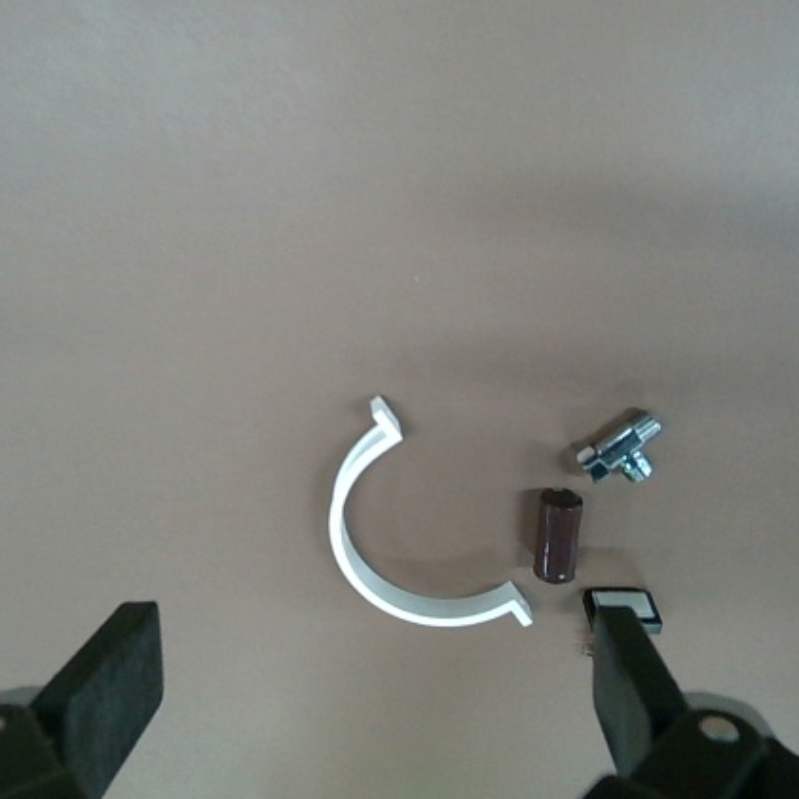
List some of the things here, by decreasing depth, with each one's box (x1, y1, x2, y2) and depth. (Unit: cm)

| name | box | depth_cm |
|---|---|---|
| dark brown cylinder | [533, 488, 583, 585] | 50.4 |
| silver metal connector | [577, 410, 662, 482] | 49.6 |
| white curved plastic part | [328, 397, 533, 628] | 48.2 |

